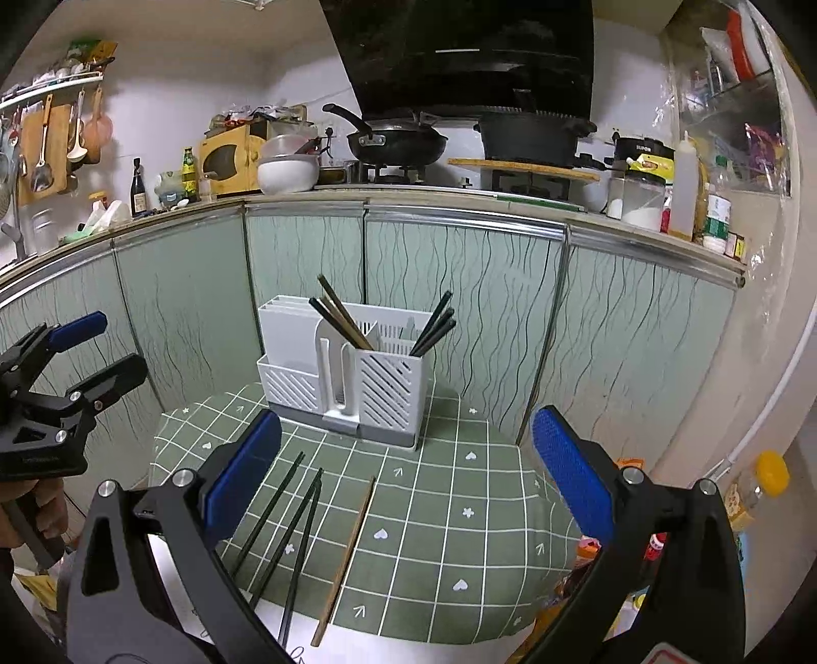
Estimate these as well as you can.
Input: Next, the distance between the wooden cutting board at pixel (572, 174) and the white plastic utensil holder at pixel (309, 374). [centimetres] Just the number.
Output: 71.3
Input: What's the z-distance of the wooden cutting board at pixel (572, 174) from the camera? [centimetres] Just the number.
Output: 61.2
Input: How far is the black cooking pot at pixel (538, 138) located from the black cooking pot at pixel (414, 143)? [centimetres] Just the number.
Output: 35.6
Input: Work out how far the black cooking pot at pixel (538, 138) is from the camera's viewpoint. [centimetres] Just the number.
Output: 64.9
